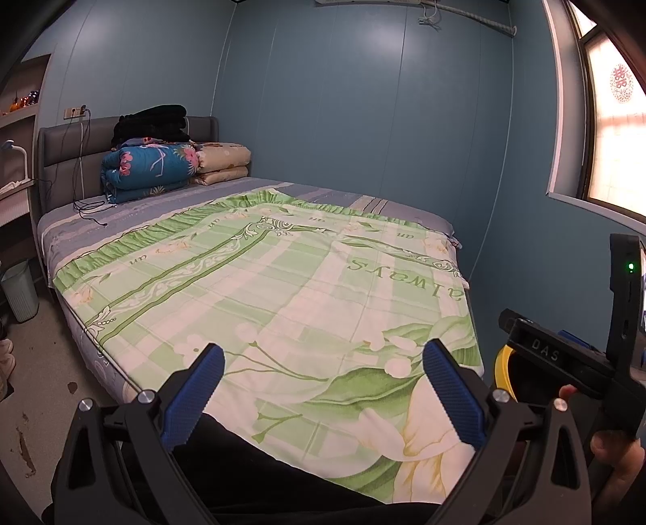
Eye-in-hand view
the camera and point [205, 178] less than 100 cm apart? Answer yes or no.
No.
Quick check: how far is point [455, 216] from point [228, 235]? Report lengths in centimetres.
156.1 cm.
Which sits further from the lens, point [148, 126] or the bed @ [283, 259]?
Point [148, 126].
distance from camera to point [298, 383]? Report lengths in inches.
12.7 in.
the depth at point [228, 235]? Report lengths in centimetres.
78.7 cm.
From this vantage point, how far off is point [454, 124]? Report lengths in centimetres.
134.2 cm.
